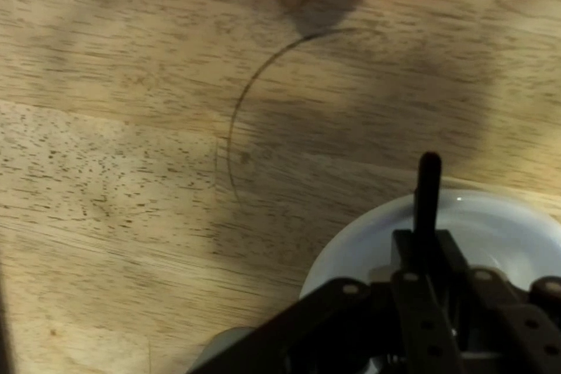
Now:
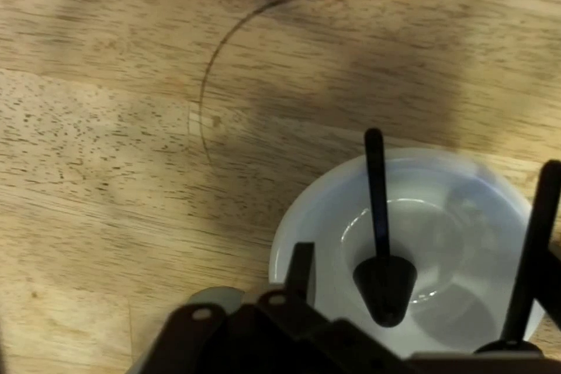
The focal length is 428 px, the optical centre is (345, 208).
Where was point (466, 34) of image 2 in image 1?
[512, 67]
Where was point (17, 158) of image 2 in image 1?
[41, 194]
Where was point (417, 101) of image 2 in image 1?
[458, 137]
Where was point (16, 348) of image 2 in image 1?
out of view
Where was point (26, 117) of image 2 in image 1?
[51, 154]
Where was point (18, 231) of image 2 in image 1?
[39, 268]
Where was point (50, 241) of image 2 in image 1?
[71, 279]
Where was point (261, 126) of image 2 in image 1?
[291, 163]
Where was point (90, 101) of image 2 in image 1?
[117, 138]
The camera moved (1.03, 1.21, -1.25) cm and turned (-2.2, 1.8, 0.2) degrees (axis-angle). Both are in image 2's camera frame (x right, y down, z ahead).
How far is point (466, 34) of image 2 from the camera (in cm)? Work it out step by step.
In image 1: (512, 67)
Lens distortion: small
With the camera's turn undone = (512, 67) rotated by (2.2, -1.8, -0.2) degrees = (498, 50)
Shift in x = 498 − 466 = 32 px
Pixels from centre = 498 − 345 = 153 px
Depth = (focal length × move right − pixels from centre × move ahead) ÷ shift = (428 × 1.03 − 153 × (-1.25)) ÷ 32 = (440.84 − (-191.25)) ÷ 32 = 632.09 ÷ 32 = 19.8 cm
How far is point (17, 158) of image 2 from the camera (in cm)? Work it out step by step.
In image 1: (41, 194)
Lens distortion: small
With the camera's turn undone = (41, 194) rotated by (2.2, -1.8, -0.2) degrees = (20, 178)
Shift in y = 178 − 158 = 20 px
Pixels from centre = 178 − 208 = -30 px
Depth = (focal length × move down − pixels from centre × move ahead) ÷ shift = (428 × 1.21 − (-30) × (-1.25)) ÷ 20 = (517.88 − 37.5) ÷ 20 = 480.38 ÷ 20 = 24.0 cm
